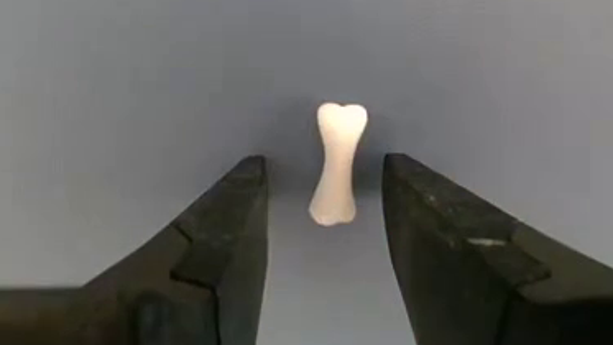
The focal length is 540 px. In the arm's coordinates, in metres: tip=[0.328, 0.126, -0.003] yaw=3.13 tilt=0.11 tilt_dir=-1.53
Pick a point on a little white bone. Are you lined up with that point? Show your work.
Little white bone: pixel (336, 161)
Going straight down, the gripper lands at: (324, 192)
Error right in the image: about 0.002 m
Error up in the image: about 0.007 m
Image right, in the arm's axes = (cos(yaw), sin(yaw)) = (cos(3.13), sin(3.13)) = (-1.000, 0.012)
Image up, in the arm's axes = (-sin(yaw), cos(yaw)) = (-0.012, -1.000)
Move = error right * image right + error up * image up = 0.002 * (-1.000, 0.012) + 0.007 * (-0.012, -1.000) = (-0.002, -0.007) m
Goal = tip + move = (0.328, 0.126) + (-0.002, -0.007) = (0.326, 0.119) m
Length of the move = sqrt((-0.002)^2 + (-0.007)^2) = 0.007 m
Lined up (within 0.02 m)? 0.007 < 0.02, so yes
